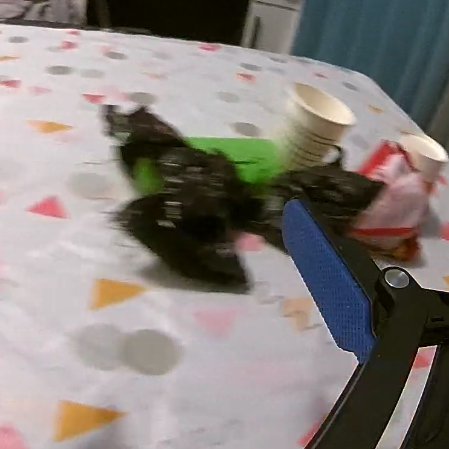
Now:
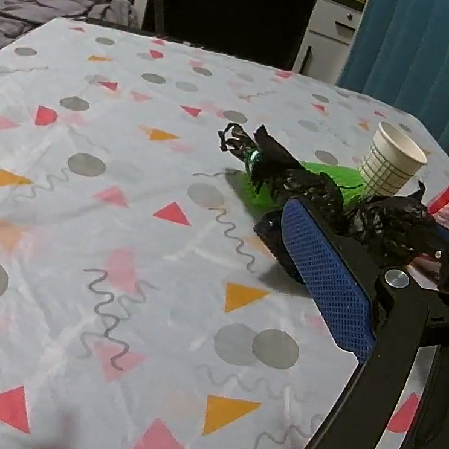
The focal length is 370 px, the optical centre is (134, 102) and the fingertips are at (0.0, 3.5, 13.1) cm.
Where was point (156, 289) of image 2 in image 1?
[17, 286]
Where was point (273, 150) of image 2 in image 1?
[148, 130]
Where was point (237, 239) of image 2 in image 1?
[117, 230]
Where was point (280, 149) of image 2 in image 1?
[160, 128]
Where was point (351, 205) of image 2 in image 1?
[260, 181]
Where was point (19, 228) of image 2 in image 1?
out of view
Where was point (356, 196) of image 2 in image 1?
[263, 170]
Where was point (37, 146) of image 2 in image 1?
out of view
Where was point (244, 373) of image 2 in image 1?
[107, 377]
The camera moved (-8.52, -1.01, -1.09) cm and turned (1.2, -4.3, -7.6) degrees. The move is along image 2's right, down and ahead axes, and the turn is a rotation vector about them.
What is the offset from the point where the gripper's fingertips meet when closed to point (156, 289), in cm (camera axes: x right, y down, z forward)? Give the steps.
Match in image 1: (17, 286)
Lens distortion: too large to triangulate
Depth ≈ 21.1 cm
Right of the camera ≈ 1.4 cm
Down from the camera ≈ 11.7 cm
Offset = (right, down, depth) − fingertips = (1.4, 11.7, 21.1) − (0.0, 3.5, 13.1) = (1.4, 8.2, 8.0) cm
Would the fingertips close on that exact spot? no
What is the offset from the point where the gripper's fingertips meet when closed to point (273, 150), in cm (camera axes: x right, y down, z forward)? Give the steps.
Match in image 1: (148, 130)
Lens distortion: too large to triangulate
Depth ≈ 27.0 cm
Right of the camera ≈ 10.8 cm
Down from the camera ≈ 3.7 cm
Offset = (right, down, depth) − fingertips = (10.8, 3.7, 27.0) − (0.0, 3.5, 13.1) = (10.8, 0.2, 13.9) cm
Would the fingertips close on that exact spot? no
